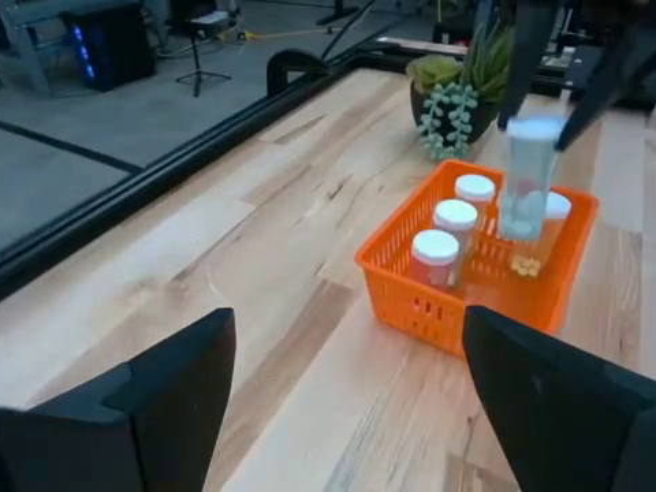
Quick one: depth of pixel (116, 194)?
40.0cm.

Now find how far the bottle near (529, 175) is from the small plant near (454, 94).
25.7cm.

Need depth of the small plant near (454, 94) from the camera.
45.4cm.

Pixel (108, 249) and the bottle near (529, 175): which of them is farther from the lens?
Pixel (108, 249).

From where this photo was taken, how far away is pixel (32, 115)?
281.7cm.

